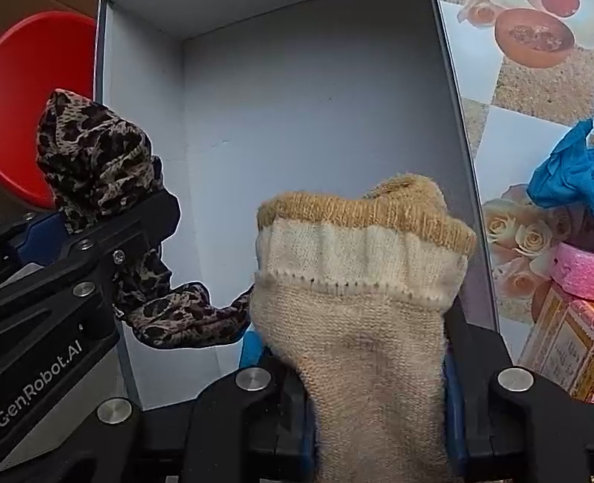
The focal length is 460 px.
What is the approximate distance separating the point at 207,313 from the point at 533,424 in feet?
0.361

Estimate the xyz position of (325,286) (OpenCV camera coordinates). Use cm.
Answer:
(0.5, 0.9, 8.9)

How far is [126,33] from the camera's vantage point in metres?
0.277

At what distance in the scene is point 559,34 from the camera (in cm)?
23.5

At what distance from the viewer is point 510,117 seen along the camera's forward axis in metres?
0.253

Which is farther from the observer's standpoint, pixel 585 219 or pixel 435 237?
pixel 585 219

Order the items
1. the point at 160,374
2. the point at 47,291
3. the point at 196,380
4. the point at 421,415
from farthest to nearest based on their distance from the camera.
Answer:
1. the point at 196,380
2. the point at 160,374
3. the point at 47,291
4. the point at 421,415

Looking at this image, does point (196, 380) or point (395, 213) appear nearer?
point (395, 213)

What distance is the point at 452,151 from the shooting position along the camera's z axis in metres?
0.267

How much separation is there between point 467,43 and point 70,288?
0.863ft

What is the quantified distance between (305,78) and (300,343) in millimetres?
251

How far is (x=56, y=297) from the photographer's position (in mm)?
117

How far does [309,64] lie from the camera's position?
0.300 m

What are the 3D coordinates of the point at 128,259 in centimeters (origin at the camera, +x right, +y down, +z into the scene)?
(-6.0, 0.8, 15.8)

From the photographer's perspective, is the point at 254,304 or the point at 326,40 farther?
the point at 326,40

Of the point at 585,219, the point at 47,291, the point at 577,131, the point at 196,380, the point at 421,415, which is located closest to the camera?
the point at 421,415

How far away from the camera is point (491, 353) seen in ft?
0.284

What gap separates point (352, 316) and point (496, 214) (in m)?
0.210

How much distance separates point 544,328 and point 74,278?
0.731ft

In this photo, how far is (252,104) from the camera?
1.045ft

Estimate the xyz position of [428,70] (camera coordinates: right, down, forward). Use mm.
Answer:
(82, -108, 269)

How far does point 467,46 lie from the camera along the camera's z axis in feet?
0.854

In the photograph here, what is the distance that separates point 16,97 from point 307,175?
0.531 meters
